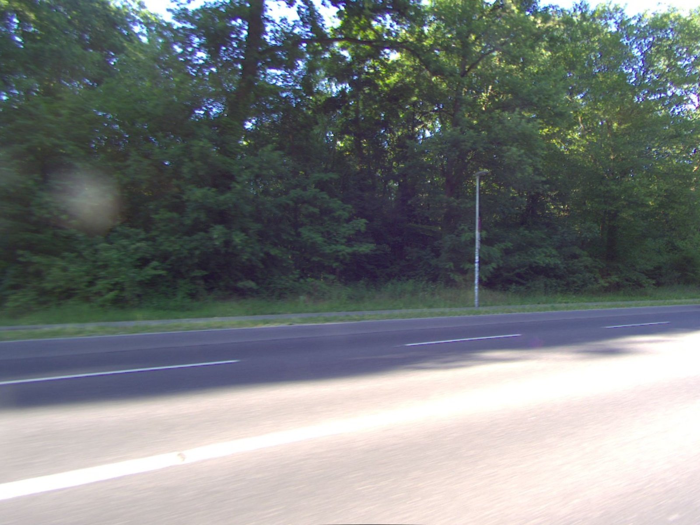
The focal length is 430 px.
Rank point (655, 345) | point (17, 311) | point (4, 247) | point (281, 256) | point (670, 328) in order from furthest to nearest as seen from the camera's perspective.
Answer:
point (281, 256) → point (4, 247) → point (17, 311) → point (670, 328) → point (655, 345)

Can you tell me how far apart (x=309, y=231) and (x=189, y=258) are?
187 inches

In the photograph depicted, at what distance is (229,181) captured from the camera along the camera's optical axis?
1637cm

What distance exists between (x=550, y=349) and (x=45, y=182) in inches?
625

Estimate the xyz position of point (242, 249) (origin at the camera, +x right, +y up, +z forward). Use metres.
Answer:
(-3.57, 0.43, 14.62)

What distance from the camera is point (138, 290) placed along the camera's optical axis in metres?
14.2

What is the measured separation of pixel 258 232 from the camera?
58.3ft

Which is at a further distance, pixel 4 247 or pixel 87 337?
pixel 4 247

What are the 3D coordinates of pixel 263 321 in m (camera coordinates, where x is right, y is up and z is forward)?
(-2.01, -1.32, 10.18)

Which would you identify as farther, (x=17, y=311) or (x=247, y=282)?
(x=247, y=282)

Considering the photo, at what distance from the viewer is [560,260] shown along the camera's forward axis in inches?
914

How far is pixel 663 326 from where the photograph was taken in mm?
10121

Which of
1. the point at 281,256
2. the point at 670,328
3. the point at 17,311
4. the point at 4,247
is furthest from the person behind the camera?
the point at 281,256

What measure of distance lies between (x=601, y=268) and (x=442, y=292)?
16.9 metres

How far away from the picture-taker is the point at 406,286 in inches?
711

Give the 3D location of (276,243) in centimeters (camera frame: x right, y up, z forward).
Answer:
(-294, 75, 1749)

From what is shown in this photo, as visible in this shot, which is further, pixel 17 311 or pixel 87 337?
pixel 17 311

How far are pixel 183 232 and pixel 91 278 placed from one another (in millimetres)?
2950

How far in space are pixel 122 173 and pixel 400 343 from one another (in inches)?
475

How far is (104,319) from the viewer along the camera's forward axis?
11311mm

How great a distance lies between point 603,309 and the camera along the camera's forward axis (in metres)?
13.5

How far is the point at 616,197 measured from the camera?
23195mm

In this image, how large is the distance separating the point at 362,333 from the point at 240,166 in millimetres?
9608
